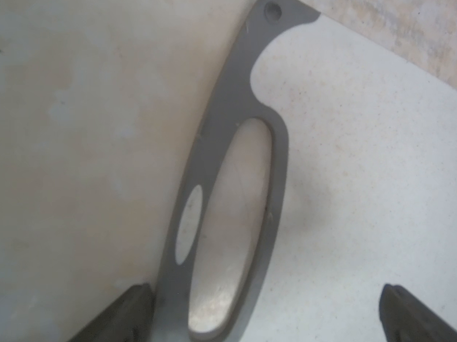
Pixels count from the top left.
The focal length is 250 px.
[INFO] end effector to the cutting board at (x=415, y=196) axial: 5.5 cm
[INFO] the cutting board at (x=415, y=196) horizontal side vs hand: Right
